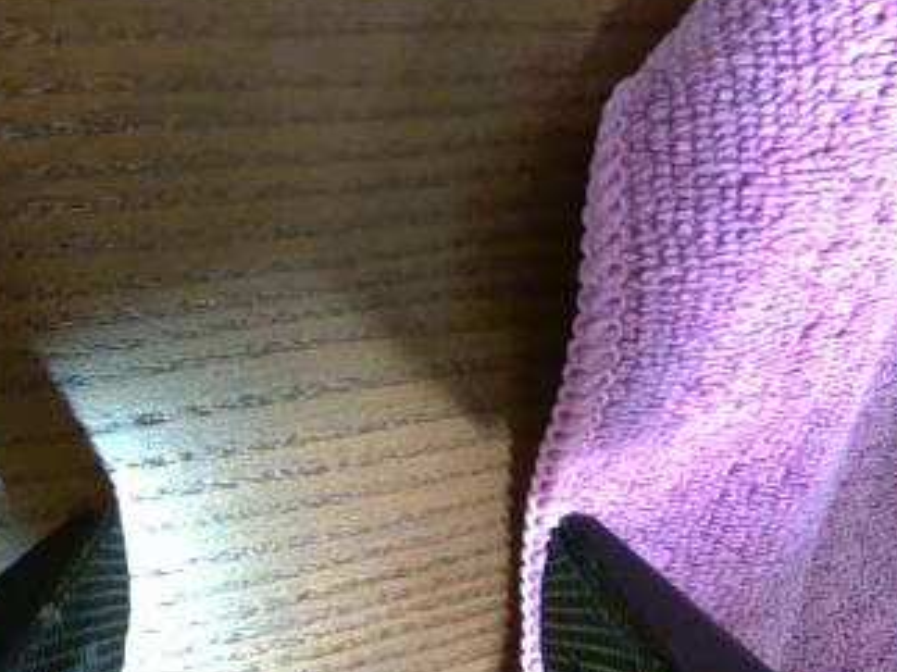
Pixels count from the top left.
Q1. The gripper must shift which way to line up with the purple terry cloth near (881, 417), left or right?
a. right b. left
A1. a.

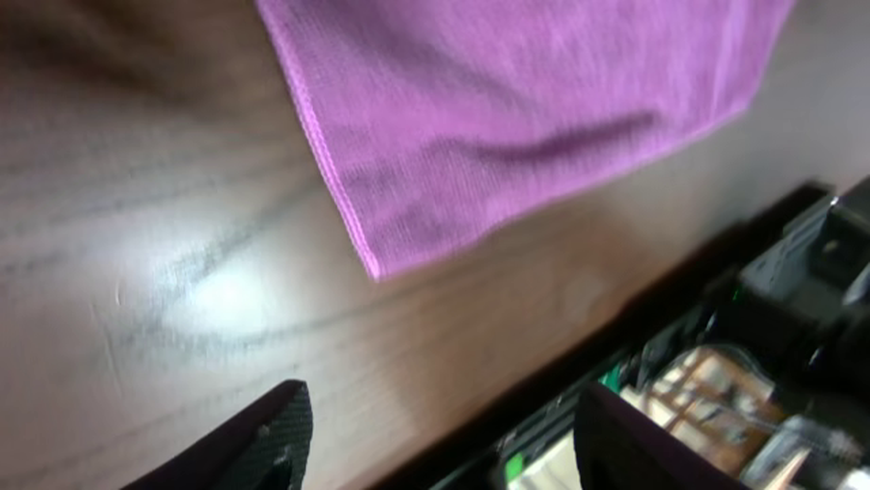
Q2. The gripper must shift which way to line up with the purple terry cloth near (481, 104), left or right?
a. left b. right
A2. b.

